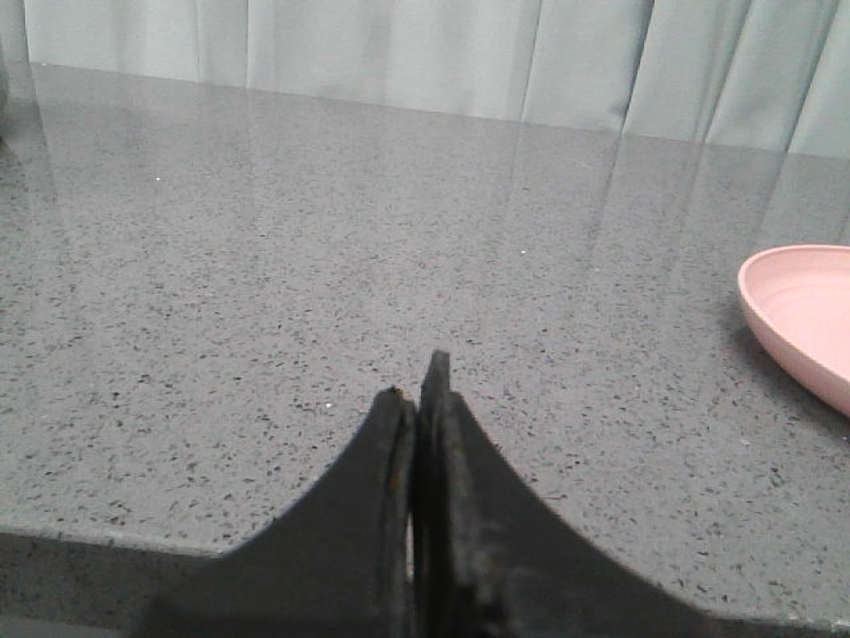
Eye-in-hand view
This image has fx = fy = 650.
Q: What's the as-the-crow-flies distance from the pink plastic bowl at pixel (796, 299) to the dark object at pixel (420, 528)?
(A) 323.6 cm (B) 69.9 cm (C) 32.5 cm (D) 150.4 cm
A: C
